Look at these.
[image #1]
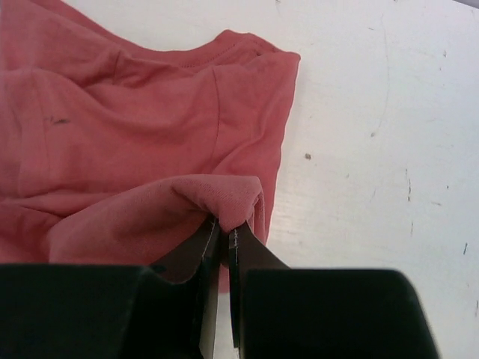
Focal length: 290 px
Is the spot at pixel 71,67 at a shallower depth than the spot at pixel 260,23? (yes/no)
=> Yes.
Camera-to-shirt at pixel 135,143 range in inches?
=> 9.6 inches.
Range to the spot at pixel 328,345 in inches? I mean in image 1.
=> 1.2 inches.
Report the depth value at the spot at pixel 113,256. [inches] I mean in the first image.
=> 6.3 inches.
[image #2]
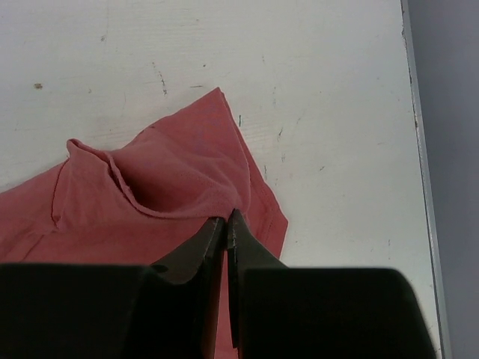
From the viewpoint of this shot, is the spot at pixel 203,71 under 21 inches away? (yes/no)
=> Yes.
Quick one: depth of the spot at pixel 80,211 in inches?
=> 9.9 inches.
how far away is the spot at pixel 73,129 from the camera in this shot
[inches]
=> 10.7 inches.
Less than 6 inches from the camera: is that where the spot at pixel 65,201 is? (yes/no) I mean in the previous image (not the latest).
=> No.
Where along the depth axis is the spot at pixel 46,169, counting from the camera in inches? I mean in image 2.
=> 10.6 inches.
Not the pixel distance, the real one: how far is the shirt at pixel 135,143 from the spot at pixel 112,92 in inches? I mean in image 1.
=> 1.9 inches.
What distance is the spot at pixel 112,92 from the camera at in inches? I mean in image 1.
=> 9.7 inches.
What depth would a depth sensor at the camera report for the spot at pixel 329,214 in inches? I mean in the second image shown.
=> 12.8 inches.
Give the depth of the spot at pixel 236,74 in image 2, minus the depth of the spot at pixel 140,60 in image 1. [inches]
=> 2.0 inches.
